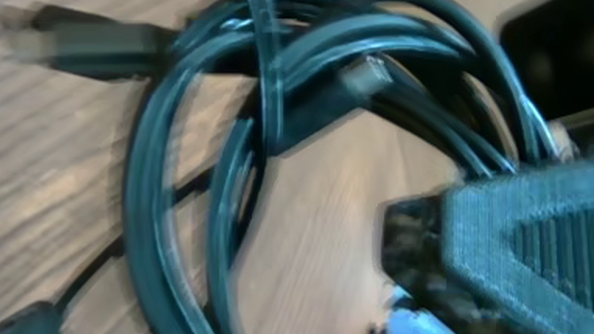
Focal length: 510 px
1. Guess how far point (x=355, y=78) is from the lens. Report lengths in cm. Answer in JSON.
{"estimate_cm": 10.7}
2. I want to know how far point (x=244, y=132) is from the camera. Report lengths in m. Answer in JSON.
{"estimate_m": 0.097}
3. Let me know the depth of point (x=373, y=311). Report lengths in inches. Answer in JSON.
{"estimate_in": 24.3}
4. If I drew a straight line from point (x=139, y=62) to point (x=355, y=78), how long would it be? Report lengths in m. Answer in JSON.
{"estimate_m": 0.047}
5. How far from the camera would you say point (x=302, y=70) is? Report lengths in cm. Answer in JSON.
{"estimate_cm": 10.2}
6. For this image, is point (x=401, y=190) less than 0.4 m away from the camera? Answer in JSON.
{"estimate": false}
